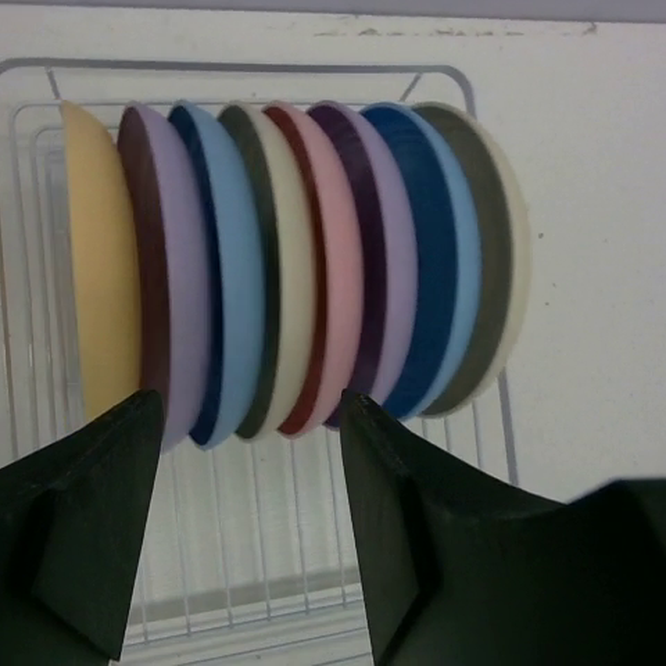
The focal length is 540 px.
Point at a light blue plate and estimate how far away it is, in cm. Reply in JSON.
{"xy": [221, 176], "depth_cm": 24.2}
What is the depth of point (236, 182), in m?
0.24
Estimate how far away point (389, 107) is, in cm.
29.3
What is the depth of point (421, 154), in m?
0.27
